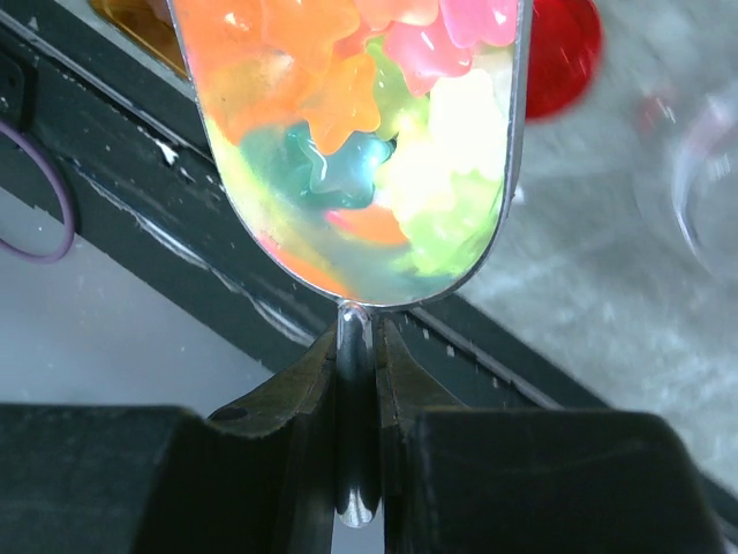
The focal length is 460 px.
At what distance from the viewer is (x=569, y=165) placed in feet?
0.800

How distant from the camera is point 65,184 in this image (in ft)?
1.156

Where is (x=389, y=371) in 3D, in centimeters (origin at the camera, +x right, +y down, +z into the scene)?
(0.2, 2.1, 9.9)

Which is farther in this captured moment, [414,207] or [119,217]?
[119,217]

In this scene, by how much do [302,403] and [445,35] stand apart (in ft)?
0.219

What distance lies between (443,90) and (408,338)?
0.830 ft

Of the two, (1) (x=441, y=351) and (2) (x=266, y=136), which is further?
(1) (x=441, y=351)

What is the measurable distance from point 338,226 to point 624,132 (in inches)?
7.96

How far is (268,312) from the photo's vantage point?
0.344m

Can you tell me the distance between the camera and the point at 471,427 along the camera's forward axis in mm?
33

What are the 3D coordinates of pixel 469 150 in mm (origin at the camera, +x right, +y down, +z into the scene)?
(16, -21, 77)

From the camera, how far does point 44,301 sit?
16.65 inches

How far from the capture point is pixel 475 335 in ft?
1.001

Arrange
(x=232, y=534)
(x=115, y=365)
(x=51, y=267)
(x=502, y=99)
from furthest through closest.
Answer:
(x=115, y=365), (x=51, y=267), (x=502, y=99), (x=232, y=534)

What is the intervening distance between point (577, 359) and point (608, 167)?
121mm

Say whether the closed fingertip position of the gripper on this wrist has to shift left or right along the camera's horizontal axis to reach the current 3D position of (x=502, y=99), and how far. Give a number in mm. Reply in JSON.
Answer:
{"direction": "right", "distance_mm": 25}

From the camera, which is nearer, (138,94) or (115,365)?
(138,94)

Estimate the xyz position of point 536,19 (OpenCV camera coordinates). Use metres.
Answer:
(0.076, -0.122, 0.214)

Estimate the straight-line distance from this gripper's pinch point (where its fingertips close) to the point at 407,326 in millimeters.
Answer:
168

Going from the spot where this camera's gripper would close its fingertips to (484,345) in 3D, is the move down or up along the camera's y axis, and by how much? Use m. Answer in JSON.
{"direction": "down", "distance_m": 0.030}

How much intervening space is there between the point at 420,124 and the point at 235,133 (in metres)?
0.037

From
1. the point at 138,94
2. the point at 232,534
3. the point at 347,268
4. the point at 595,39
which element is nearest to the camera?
the point at 232,534

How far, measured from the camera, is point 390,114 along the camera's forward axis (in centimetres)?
8.1

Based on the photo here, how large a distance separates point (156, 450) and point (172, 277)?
1.176 ft

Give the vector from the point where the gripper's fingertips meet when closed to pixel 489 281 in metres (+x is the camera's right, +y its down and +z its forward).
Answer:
(0.075, -0.014, 0.135)

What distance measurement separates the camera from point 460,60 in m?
0.073

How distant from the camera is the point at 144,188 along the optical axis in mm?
334
